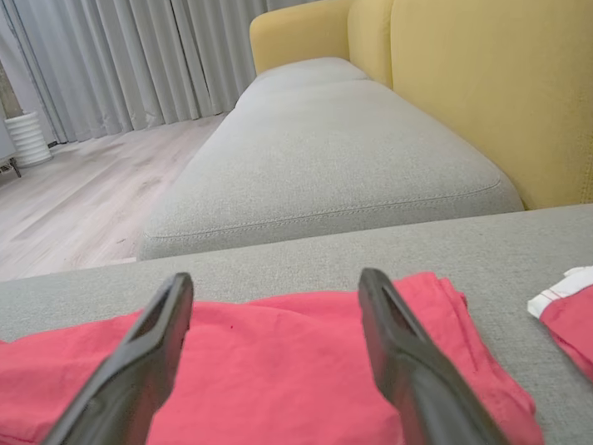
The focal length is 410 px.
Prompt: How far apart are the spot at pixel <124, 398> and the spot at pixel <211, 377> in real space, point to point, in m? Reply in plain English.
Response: A straight line from the spot at pixel <124, 398> to the spot at pixel <211, 377> would be 0.156 metres long.

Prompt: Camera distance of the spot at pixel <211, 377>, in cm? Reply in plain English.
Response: The range from the camera to the spot at pixel <211, 377> is 21.4 centimetres.

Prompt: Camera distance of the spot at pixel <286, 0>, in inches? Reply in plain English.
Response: The spot at pixel <286, 0> appears at a camera distance of 130.3 inches.

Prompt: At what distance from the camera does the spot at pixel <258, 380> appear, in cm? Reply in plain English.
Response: Measured from the camera, the spot at pixel <258, 380> is 20.6 centimetres away.

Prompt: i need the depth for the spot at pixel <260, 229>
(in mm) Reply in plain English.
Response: The camera is separated from the spot at pixel <260, 229> by 562 millimetres.

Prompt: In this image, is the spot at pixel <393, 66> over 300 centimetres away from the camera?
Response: no

